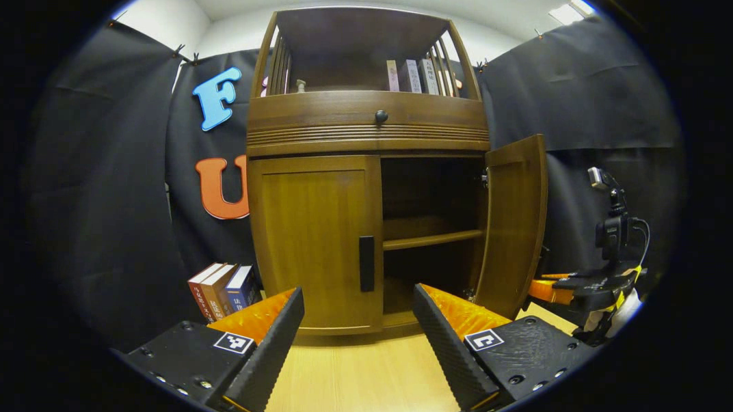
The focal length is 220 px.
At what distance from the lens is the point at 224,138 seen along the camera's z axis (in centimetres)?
71.5

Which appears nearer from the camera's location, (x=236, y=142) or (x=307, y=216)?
(x=307, y=216)

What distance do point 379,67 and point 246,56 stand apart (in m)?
0.633

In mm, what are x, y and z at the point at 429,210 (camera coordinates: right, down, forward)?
(225, 18, 753)

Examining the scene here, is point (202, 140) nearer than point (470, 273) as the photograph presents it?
No

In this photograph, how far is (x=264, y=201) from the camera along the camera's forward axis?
0.383 m

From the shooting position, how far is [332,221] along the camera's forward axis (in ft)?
1.354

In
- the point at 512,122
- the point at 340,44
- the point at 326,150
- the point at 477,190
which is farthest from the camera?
the point at 512,122

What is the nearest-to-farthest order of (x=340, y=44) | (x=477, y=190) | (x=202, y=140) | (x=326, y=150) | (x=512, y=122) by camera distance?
(x=326, y=150), (x=477, y=190), (x=340, y=44), (x=202, y=140), (x=512, y=122)

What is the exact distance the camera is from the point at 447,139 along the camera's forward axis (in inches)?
16.19

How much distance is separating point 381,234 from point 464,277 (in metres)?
0.318

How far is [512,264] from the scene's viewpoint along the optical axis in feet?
1.099

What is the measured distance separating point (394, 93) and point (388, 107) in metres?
0.039

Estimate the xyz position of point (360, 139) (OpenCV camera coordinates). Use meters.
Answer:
(-0.010, -0.139, 0.387)

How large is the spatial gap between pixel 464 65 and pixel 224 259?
117.1cm

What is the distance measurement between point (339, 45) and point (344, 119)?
1.560ft

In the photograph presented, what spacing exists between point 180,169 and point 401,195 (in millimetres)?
911

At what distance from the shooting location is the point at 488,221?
1.438 feet

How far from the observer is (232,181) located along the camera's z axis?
0.749 m

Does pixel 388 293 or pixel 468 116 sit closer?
pixel 468 116

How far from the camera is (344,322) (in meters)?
0.468

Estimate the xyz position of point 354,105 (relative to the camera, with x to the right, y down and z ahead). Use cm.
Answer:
(-2.2, -21.7, 37.6)

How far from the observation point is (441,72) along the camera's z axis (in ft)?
1.806
